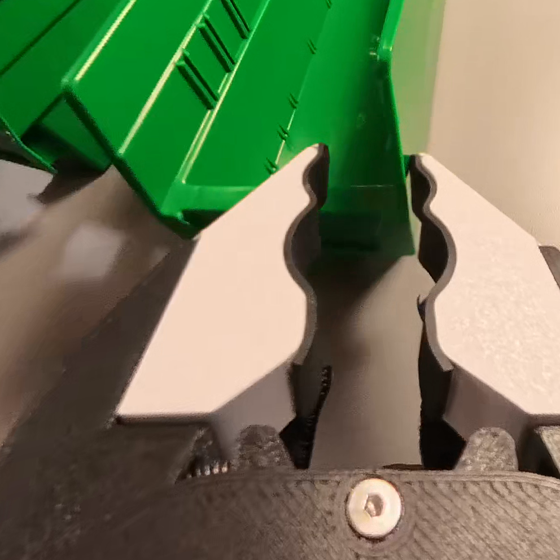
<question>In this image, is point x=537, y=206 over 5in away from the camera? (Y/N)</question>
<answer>Y.</answer>
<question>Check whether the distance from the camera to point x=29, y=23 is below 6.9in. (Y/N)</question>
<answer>N.</answer>
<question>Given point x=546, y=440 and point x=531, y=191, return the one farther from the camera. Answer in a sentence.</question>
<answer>Point x=531, y=191 lies farther out.</answer>
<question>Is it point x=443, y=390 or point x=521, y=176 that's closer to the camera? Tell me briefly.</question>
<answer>point x=443, y=390</answer>
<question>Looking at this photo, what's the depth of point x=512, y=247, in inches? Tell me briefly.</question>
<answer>3.4in or so.</answer>
